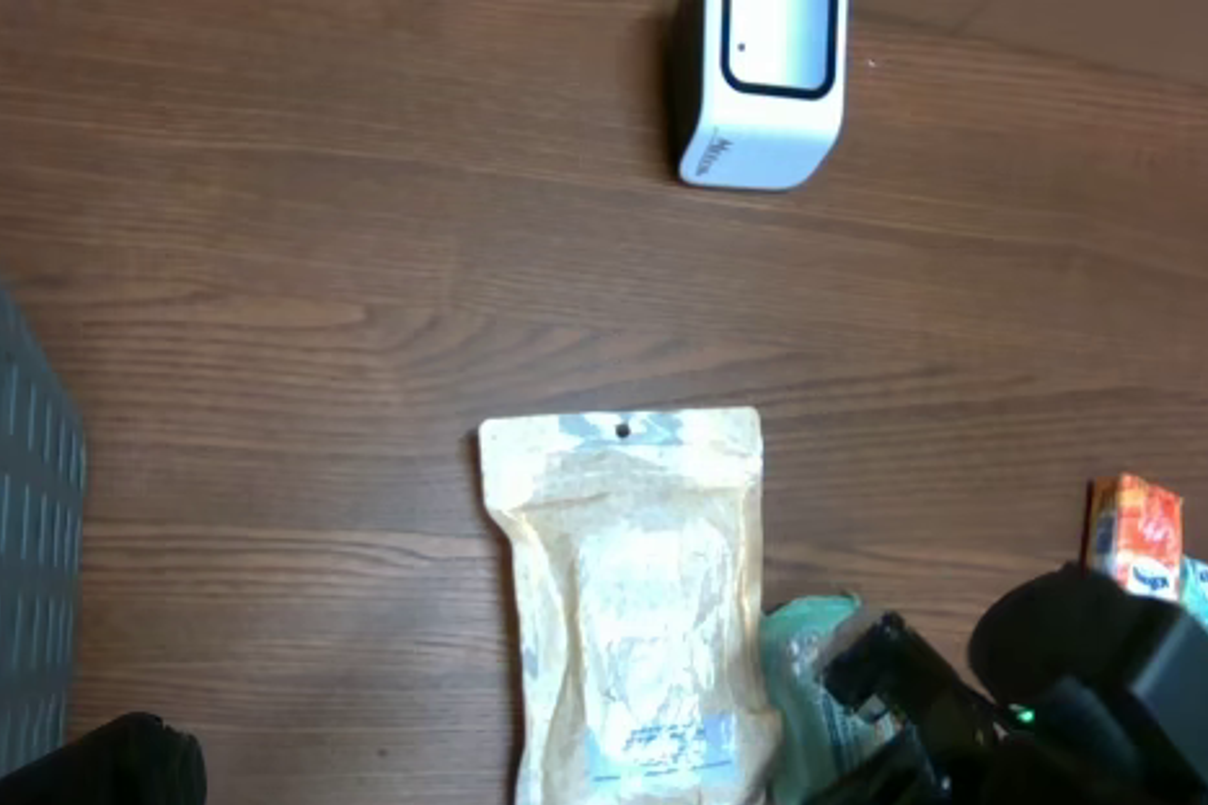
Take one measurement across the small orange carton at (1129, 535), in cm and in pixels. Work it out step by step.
Real size ≈ 5.7 cm
Opposite edges: (1090, 532), (1180, 541)
Size in pixels = sqrt((1180 - 1090)^2 + (541 - 532)^2) = 90 px
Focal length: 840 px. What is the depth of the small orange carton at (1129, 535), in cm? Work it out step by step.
Distance from the camera = focal length * real size / size in pixels = 840 * 5.7 / 90 = 53.2 cm
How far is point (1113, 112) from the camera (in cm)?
63.2
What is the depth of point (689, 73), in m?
0.492
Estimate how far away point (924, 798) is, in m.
0.336
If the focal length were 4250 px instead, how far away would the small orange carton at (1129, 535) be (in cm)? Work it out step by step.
Distance from the camera = focal length * real size / size in pixels = 4250 * 5.7 / 90 = 269.2 cm
